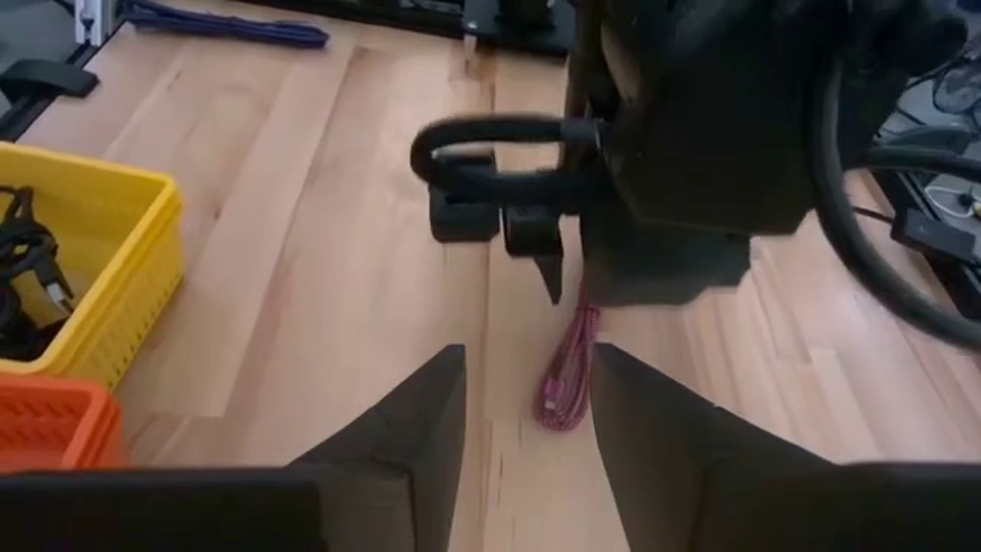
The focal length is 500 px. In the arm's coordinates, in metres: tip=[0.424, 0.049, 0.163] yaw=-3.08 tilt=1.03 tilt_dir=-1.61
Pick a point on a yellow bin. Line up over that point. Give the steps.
Yellow bin: pixel (108, 206)
Going straight down, the gripper lands at: (451, 532)
Error right in the image ≈ -0.199 m
Error up in the image ≈ 0.143 m
Image right, in the arm's axes = (cos(yaw), sin(yaw)) = (cos(-3.08), sin(-3.08)) = (-0.998, -0.062)
Image up, in the arm's axes = (-sin(yaw), cos(yaw)) = (0.062, -0.998)
Move = error right · image right + error up · image up = -0.199 · (-0.998, -0.062) + 0.143 · (0.062, -0.998) = (0.207, -0.130) m
New position = tip + move = (0.424, 0.049) + (0.207, -0.130) = (0.631, -0.081) m
Length of the move = √(0.207² + (-0.130)²) = 0.244 m
Already lined up (within 0.02 m)? 0.244 ≥ 0.02, so no
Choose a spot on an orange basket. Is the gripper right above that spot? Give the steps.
Orange basket: pixel (59, 413)
Going straight down, the gripper lands at: (451, 532)
Error right in the image ≈ -0.168 m
Error up in the image ≈ 0.028 m
Image right, in the arm's axes = (cos(yaw), sin(yaw)) = (cos(-3.08), sin(-3.08)) = (-0.998, -0.062)
Image up, in the arm's axes = (-sin(yaw), cos(yaw)) = (0.062, -0.998)
Move = error right · image right + error up · image up = -0.168 · (-0.998, -0.062) + 0.028 · (0.062, -0.998) = (0.169, -0.018) m
New position = tip + move = (0.424, 0.049) + (0.169, -0.018) = (0.593, 0.031) m
Length of the move = √(0.169² + (-0.018)²) = 0.170 m
Lined up (within 0.02 m)? 0.170 ≥ 0.02, so no
